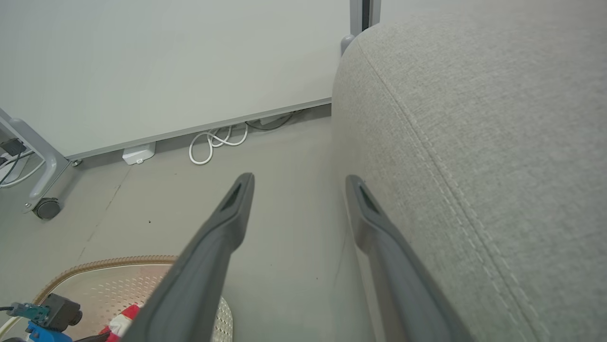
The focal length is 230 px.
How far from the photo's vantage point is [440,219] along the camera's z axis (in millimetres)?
130

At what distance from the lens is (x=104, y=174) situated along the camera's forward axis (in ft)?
2.42

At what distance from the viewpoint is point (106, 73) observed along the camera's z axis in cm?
55.4

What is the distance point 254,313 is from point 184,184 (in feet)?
1.33

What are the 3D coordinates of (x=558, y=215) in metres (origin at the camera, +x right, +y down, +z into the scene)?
(0.114, 0.021, 0.097)

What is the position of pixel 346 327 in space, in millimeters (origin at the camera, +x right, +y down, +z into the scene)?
(72, 255, 368)

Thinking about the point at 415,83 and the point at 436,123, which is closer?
the point at 436,123

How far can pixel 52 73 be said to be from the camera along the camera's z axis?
1.749ft

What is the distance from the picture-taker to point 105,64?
21.25 inches

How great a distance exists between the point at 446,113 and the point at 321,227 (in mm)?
376

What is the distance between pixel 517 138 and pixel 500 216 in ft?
0.16

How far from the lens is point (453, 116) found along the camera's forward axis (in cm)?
15.4

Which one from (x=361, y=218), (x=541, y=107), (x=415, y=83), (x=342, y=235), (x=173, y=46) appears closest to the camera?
(x=361, y=218)

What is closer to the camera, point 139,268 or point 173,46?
point 139,268

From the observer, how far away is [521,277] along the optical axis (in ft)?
0.31

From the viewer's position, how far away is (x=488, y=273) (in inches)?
4.05

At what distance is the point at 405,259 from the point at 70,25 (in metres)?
0.76

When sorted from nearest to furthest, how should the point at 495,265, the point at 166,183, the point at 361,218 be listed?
the point at 361,218 → the point at 495,265 → the point at 166,183

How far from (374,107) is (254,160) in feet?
1.62

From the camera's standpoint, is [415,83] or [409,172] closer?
[409,172]

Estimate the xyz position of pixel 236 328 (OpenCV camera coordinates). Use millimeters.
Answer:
(-114, 273, 391)

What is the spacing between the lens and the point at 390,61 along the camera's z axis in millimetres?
233

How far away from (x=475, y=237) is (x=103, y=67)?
2.524 feet
